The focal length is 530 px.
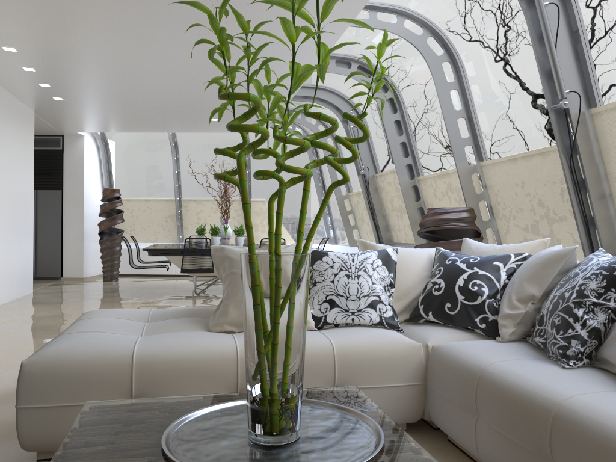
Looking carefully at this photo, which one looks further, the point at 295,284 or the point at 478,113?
the point at 478,113

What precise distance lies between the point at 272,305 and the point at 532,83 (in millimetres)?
3974

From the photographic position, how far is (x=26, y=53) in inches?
226

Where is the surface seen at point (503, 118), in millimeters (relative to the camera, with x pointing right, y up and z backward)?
(1845, 1066, -5041)

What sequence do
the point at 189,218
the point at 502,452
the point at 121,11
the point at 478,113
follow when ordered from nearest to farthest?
the point at 502,452 → the point at 121,11 → the point at 478,113 → the point at 189,218

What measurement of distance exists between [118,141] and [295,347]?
36.2 ft

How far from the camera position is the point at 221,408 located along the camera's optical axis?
68.6 inches

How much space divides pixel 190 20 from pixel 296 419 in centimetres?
424

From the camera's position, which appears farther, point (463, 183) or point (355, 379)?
point (463, 183)

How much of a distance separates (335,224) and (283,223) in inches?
47.5

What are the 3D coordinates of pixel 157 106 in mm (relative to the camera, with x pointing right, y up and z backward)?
(-2305, 1900, -8159)

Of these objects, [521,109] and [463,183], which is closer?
[521,109]

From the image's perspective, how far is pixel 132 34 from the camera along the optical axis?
16.9 ft

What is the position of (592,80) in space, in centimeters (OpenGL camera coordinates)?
(208, 110, -390)

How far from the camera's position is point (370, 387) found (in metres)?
2.55

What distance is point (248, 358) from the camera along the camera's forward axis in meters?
1.47

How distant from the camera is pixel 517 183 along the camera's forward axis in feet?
16.4

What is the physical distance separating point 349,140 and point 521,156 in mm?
3824

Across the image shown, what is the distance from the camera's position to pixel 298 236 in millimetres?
1554

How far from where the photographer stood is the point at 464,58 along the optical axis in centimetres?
535

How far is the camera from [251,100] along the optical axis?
55.6 inches

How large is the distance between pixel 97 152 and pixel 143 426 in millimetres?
10709

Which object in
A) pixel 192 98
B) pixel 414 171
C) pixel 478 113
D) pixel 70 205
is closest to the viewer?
pixel 478 113
